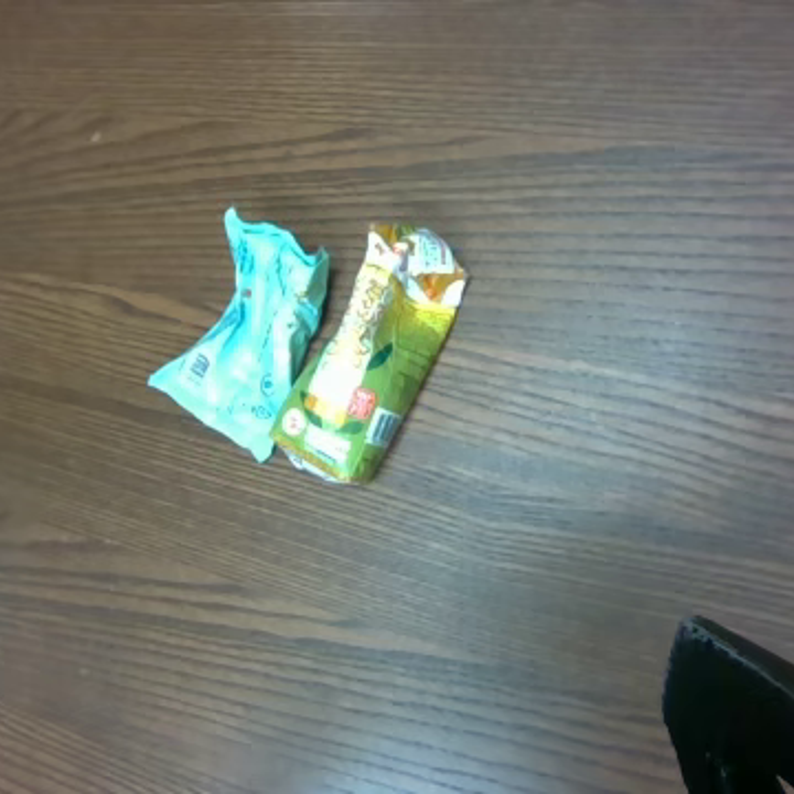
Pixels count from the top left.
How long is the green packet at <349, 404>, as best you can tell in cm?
14.1 centimeters.
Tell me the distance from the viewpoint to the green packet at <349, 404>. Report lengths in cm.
36.7 centimeters.
